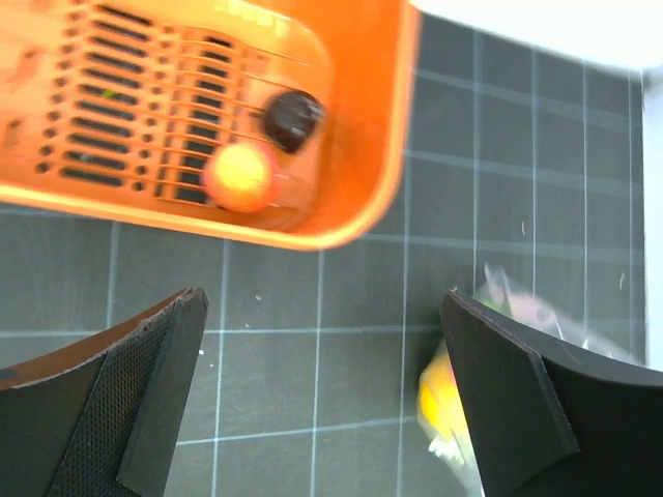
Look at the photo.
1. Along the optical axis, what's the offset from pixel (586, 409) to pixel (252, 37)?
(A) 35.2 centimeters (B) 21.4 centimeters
A
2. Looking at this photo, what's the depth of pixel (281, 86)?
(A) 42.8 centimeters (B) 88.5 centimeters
A
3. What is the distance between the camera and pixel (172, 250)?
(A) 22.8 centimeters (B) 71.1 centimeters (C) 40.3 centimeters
C
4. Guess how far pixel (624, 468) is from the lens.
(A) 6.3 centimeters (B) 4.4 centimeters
A
